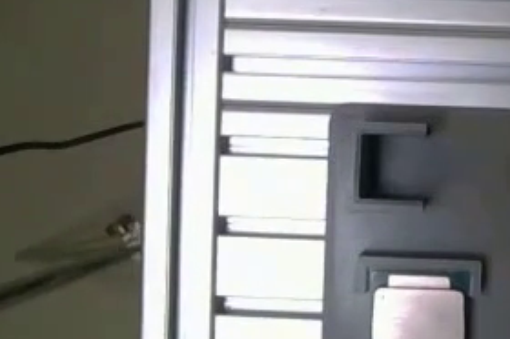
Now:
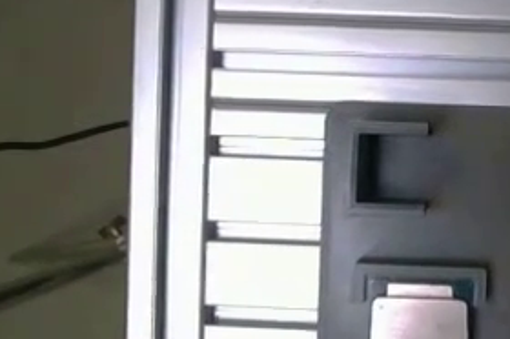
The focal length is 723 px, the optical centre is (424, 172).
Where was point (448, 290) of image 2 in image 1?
[446, 281]
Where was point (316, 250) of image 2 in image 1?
[321, 244]
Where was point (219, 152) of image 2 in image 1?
[229, 151]
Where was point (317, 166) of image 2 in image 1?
[322, 165]
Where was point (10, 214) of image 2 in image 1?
[16, 212]
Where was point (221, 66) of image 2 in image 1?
[231, 70]
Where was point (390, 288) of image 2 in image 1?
[391, 280]
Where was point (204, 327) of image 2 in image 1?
[215, 317]
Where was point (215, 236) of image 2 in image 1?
[225, 230]
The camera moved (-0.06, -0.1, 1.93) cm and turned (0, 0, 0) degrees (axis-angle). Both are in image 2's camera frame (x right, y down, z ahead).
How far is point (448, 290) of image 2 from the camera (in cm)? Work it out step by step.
Same point in image 1: (446, 281)
Lens distortion: small
Without the rotation = (446, 281) rotated by (0, 0, 0) degrees = (446, 281)
Disparity in y = 281 - 290 = -9 px, too small to triangulate
Estimated depth ≈ 31.3 cm
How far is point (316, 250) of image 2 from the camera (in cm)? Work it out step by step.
Same point in image 1: (321, 244)
Lens distortion: small
Without the rotation = (321, 244) rotated by (0, 0, 0) degrees = (321, 244)
Disparity in y = 244 - 250 = -6 px, too small to triangulate
Estimated depth ≈ 33.4 cm
